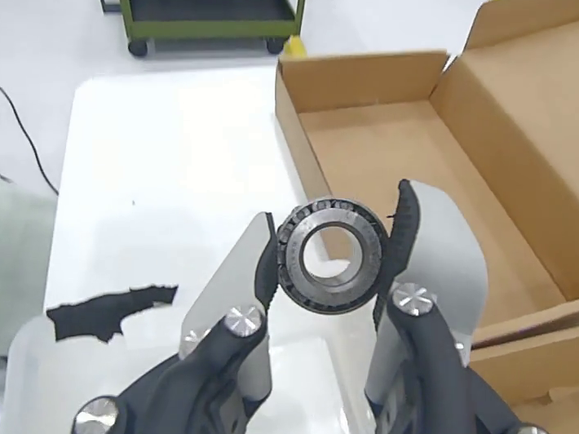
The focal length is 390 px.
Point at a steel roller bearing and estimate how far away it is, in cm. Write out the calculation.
Pixel: (329, 294)
Edge pixels: (332, 198), (332, 313)
Span in the image = 313 - 198 = 115 px
Real span ≈ 3.5 cm
Depth = focal length * real span / span in the image = 390 * 3.5 / 115 = 11.9 cm
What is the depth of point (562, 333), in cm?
25.4
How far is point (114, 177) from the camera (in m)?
0.377
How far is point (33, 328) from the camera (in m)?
0.194
